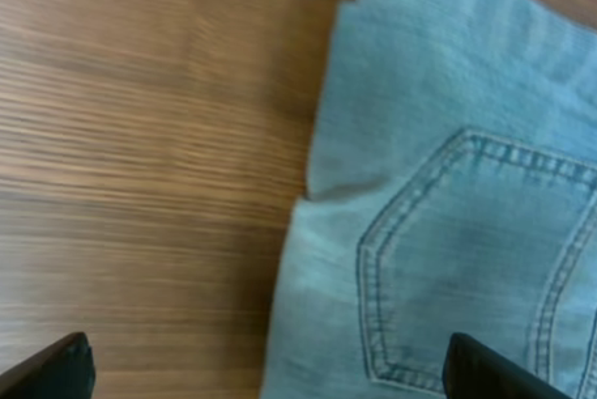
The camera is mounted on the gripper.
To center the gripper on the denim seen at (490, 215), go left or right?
right
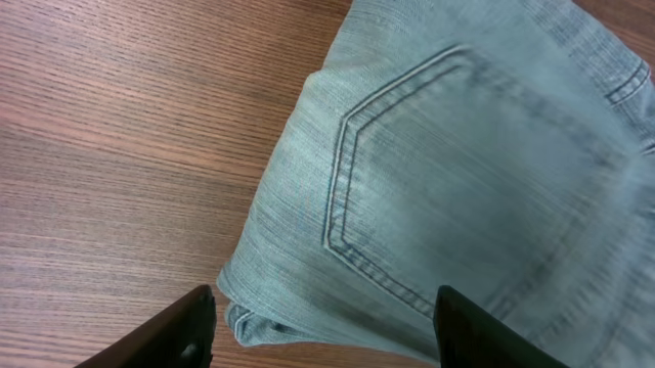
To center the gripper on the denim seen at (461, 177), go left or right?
right
